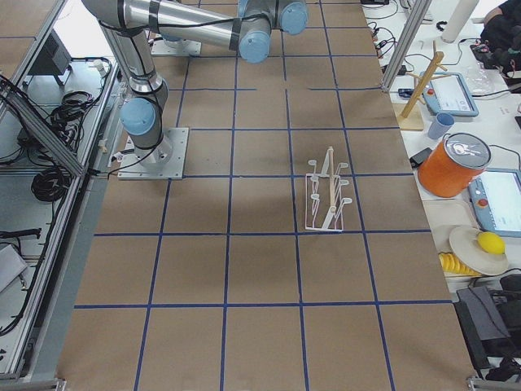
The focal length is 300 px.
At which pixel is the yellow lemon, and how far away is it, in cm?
(489, 242), 104.1 cm
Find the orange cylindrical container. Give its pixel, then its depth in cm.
(459, 158), 105.7 cm
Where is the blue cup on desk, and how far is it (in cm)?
(442, 123), 130.1 cm
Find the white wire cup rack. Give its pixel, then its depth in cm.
(323, 199), 111.9 cm
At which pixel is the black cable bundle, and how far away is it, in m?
(50, 185), 1.974 m
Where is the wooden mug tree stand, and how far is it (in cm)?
(421, 83), 125.5 cm
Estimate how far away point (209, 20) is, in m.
0.728
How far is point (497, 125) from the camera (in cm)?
139.9
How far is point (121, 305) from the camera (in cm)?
94.5
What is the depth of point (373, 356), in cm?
87.1
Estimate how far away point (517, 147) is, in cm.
134.3
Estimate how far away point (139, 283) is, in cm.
97.9
